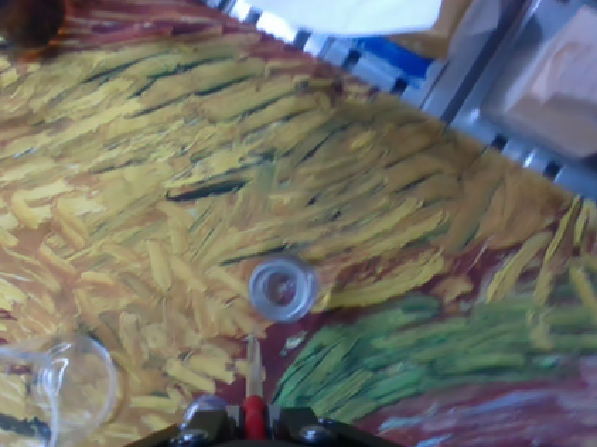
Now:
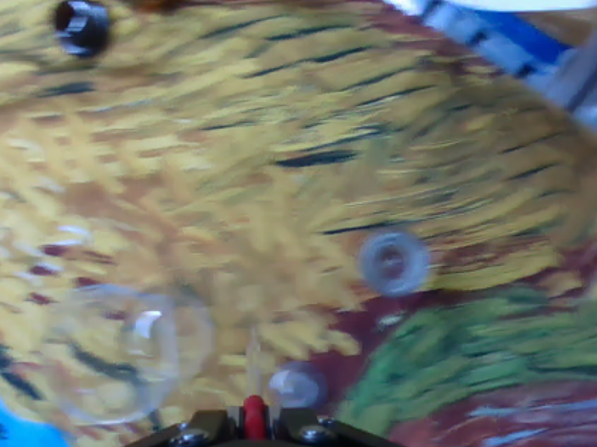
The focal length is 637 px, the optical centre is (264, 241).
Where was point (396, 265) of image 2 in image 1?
[290, 289]
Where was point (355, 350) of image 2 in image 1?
[261, 376]
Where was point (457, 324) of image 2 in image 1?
[358, 339]
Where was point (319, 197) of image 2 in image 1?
[213, 228]
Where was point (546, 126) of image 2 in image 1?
[425, 137]
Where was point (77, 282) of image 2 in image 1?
out of view
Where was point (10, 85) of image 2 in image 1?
out of view
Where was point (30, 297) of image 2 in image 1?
out of view
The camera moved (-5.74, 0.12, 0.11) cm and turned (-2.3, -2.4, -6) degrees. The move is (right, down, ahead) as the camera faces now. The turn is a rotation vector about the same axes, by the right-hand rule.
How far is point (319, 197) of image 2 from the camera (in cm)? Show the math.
Match in image 1: (213, 228)
Lens distortion: small
Corrected for the turn = (213, 228) rotated by (2.3, 2.4, 6) degrees = (243, 199)
Disparity in x = 243 - 319 = -76 px
Pixels from centre = 243 - 264 = -21 px
Depth = (focal length × move right - pixels from centre × move ahead) / disparity = (637 × (-5.74) - (-21) × 0.11) / (-76) = (-3656.38 - (-2.31)) / (-76) = -3654.07 / (-76) = 48.1 cm
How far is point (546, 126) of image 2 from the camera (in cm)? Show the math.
Match in image 1: (425, 137)
Lens distortion: small
Corrected for the turn = (425, 137) rotated by (2.3, 2.4, 6) degrees = (466, 128)
Disparity in x = 466 - 546 = -80 px
Pixels from centre = 466 - 264 = 202 px
Depth = (focal length × move right - pixels from centre × move ahead) / disparity = (637 × (-5.74) - 202 × 0.11) / (-80) = (-3656.38 - 22.22) / (-80) = -3678.6 / (-80) = 46.0 cm
